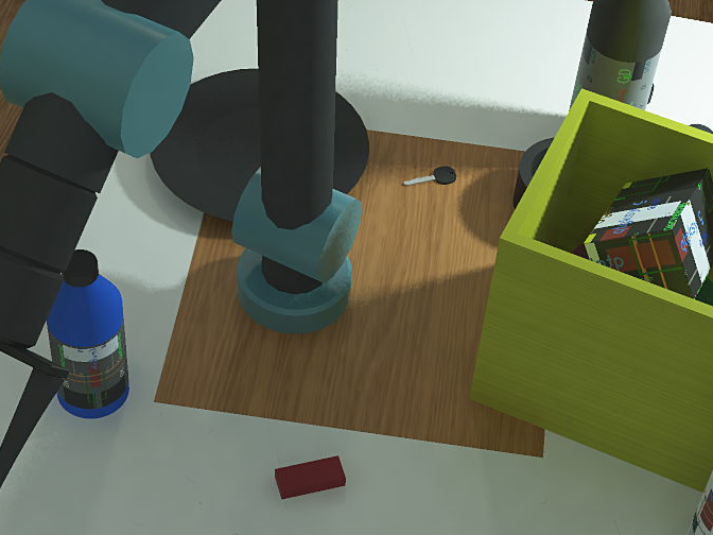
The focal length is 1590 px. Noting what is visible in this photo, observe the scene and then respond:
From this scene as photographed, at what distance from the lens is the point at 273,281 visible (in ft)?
4.835

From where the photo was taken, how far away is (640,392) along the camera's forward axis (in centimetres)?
134.3

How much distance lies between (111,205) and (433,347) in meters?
0.355

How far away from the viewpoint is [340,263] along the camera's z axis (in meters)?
1.463

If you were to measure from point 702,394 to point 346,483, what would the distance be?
0.314 meters

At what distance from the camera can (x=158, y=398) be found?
4.697ft

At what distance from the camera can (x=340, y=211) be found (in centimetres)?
140.4

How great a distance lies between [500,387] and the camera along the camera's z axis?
1.421 meters

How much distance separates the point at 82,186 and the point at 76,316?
1.182 feet

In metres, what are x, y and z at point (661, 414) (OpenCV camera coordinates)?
(0.259, 0.125, 1.351)

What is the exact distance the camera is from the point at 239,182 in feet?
5.271

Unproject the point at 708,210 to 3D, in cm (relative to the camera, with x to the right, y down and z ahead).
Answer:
(30.3, -4.9, 137.0)

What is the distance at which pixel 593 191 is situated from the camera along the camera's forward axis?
57.97 inches

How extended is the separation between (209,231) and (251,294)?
0.395 ft

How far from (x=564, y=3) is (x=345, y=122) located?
33.9 cm

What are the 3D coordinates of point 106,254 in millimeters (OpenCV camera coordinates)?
(-241, -13, 1540)

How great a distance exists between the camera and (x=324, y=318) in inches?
58.26
